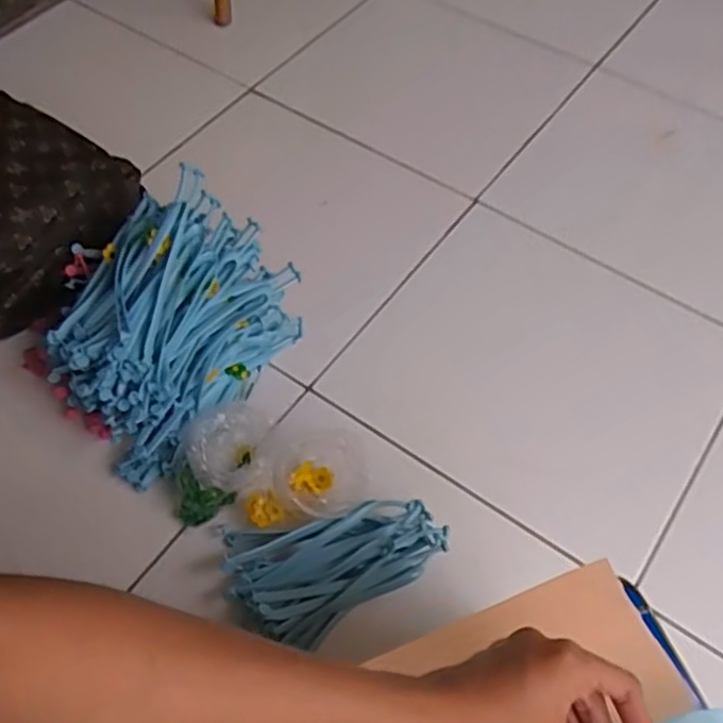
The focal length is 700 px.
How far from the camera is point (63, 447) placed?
711 mm

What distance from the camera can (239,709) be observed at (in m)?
0.273

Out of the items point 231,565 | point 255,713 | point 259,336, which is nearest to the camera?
point 255,713

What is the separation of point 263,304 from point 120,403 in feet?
0.590

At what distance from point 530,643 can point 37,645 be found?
9.24 inches

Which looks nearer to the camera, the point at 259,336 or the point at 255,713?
the point at 255,713

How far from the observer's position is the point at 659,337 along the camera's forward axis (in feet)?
3.443

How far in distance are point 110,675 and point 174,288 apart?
0.473 meters

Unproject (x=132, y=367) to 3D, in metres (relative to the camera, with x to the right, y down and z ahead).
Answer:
(-0.220, 0.007, 0.639)

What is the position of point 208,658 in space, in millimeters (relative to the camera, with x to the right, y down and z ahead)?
(-65, 125, 275)

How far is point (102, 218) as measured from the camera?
2.483ft

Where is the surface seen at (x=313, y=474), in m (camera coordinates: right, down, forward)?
(-0.055, 0.121, 0.719)

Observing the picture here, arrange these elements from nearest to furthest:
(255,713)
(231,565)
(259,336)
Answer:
(255,713) → (231,565) → (259,336)

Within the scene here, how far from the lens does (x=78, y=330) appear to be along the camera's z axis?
654 millimetres

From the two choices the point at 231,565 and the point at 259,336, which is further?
the point at 259,336

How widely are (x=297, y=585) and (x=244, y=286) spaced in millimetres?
305

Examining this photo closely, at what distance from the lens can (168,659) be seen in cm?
26.7

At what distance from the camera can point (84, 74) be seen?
1033 mm

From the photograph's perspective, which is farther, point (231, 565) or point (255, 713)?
point (231, 565)

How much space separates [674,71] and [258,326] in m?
0.902

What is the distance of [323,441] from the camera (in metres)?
0.689

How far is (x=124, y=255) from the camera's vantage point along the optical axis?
2.256 ft

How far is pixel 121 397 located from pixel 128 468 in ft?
0.276
